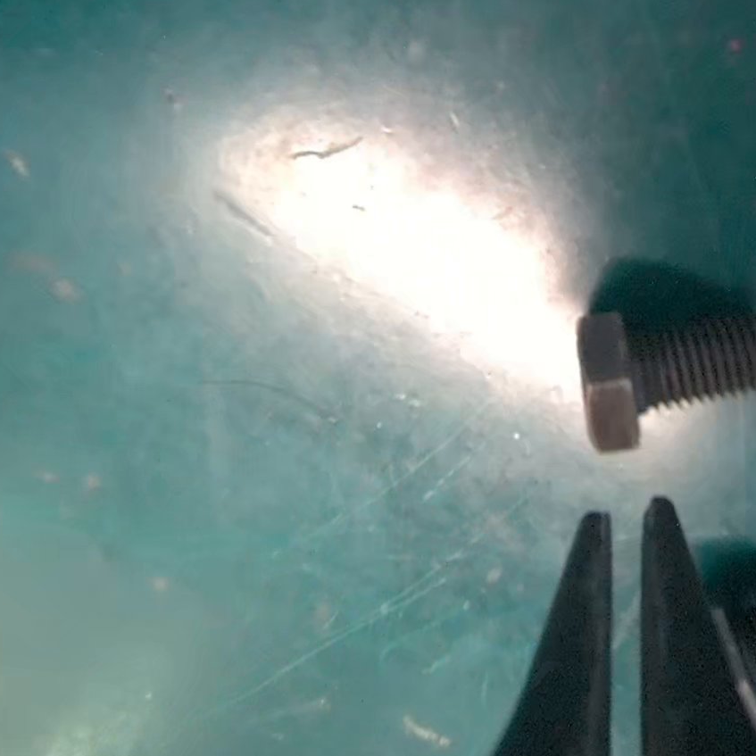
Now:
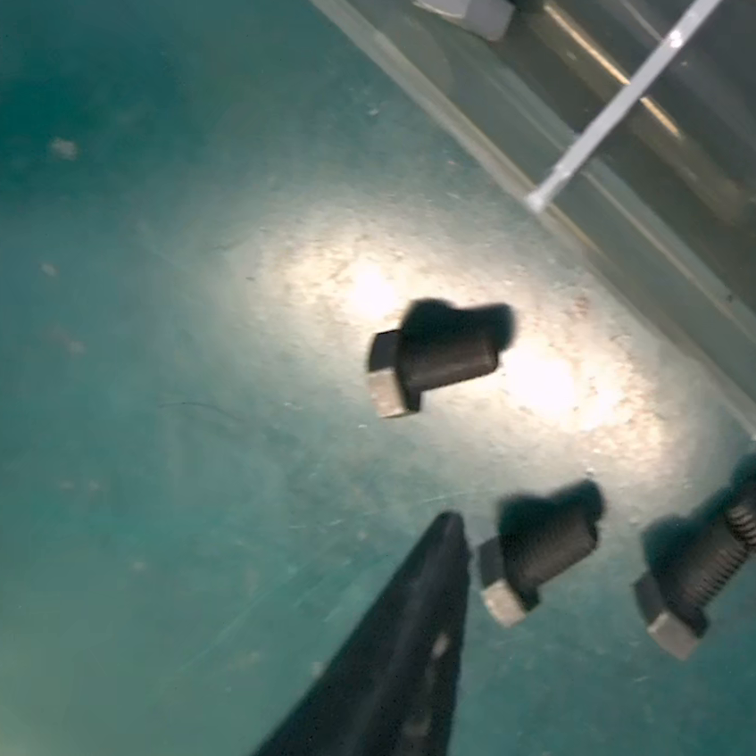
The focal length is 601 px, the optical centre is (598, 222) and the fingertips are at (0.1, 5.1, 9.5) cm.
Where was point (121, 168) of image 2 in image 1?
[145, 5]
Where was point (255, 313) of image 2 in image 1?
[362, 262]
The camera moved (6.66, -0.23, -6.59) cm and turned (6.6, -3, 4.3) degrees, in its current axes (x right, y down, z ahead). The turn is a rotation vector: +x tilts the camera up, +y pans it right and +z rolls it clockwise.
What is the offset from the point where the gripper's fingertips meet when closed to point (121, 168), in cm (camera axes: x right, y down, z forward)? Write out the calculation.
Same point in image 1: (145, 5)
Lens distortion: small
Corrected for the turn = (145, 5) rotated by (-6.6, 3, -4.3) degrees = (194, 117)
Parallax in x = 194 - 121 = 73 px
Pixels from centre = 194 - 598 = -404 px
Depth = (focal length * move right - pixels from centre * move ahead) / parallax = (601 * 6.66 - (-404) * (-6.59)) / 73 = (4002.66 - 2662.36) / 73 = 1340.3 / 73 = 18.4 cm
Right of the camera: about -14.7 cm
Down from the camera: about -1.5 cm
Offset = (right, down, depth) - fingertips = (-14.7, -1.5, 18.4) - (0.1, 5.1, 9.5) = (-14.8, -6.6, 8.9) cm
Would the fingertips close on that exact spot? no
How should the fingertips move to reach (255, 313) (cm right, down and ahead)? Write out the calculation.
Same point in image 1: (362, 262)
Lens distortion: small
Corrected for the turn = (362, 262) rotated by (-6.6, 3, -4.3) degrees = (400, 347)
Parallax in x = 400 - 255 = 145 px
Pixels from centre = 400 - 598 = -198 px
Depth = (focal length * move right - pixels from centre * move ahead) / parallax = (601 * 6.66 - (-198) * (-6.59)) / 145 = (4002.66 - 1304.82) / 145 = 2697.84 / 145 = 18.6 cm
Right of the camera = (x - centre x) * depth / focal length = (255 - 598) * 18.6 / 601 = -10.6 cm
Down from the camera = (y - centre y) * depth / focal length = (313 - 222) * 18.6 / 601 = 2.8 cm
Offset = (right, down, depth) - fingertips = (-10.6, 2.8, 18.6) - (0.1, 5.1, 9.5) = (-10.7, -2.3, 9.1) cm
Would the fingertips close on that exact spot? no
